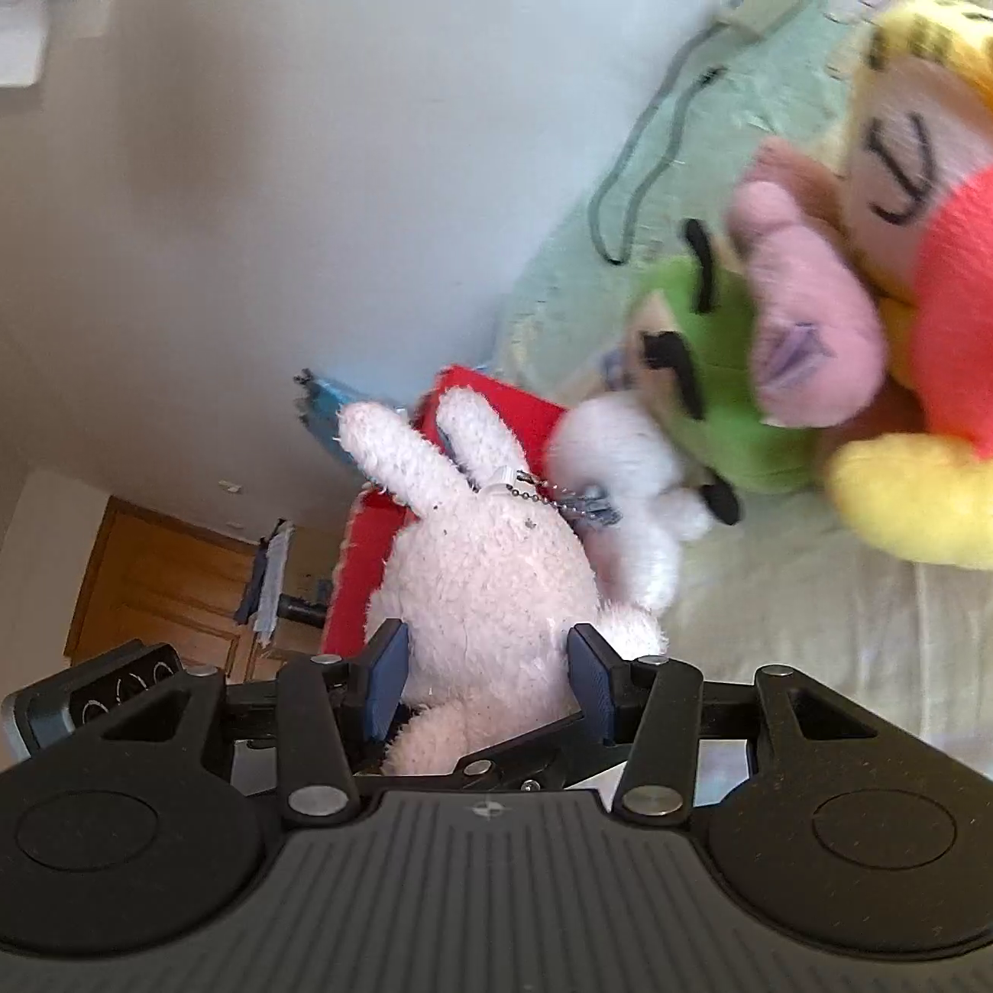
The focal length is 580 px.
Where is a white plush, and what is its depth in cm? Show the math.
Position in the image: (608, 443)
Edges: (586, 400), (675, 594)
Apparent size = √((675 − 586)² + (594 − 400)²) = 213 px
Physical size ≈ 10.0 cm
Distance = focal length × physical size / apparent size = 580 × 10.0 / 213 = 27.2 cm
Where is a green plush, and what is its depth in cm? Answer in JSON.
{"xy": [693, 373], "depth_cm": 17.9}
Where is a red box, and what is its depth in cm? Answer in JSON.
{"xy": [379, 519], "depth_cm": 59.2}
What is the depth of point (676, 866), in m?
0.04
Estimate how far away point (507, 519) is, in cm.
15.1
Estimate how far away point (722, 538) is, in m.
0.24
